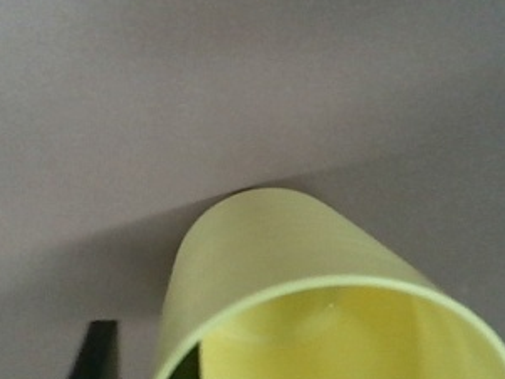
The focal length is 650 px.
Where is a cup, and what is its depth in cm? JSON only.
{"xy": [304, 317], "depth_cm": 20.6}
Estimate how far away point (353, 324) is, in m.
0.196
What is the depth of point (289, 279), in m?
0.122
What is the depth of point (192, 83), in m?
0.191
